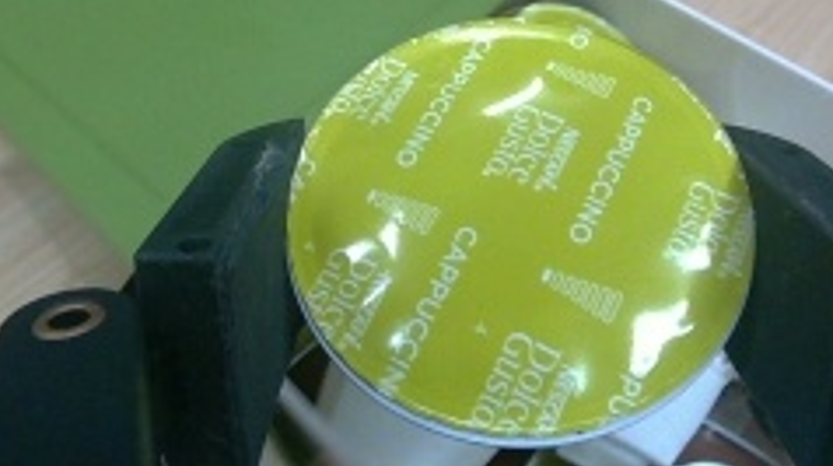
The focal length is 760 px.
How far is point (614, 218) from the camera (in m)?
0.075
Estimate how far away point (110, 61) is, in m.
0.166
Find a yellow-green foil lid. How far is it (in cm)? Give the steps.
Position in the image: (523, 211)
Edges: (361, 72), (678, 389)
Size in the image = √((678 − 361)² + (389 − 72)²) = 448 px
Real size ≈ 4.7 cm
Depth = focal length × real size / size in the image = 760 × 4.7 / 448 = 8.0 cm
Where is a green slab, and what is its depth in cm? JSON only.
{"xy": [152, 15], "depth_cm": 17.6}
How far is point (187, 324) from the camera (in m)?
0.068
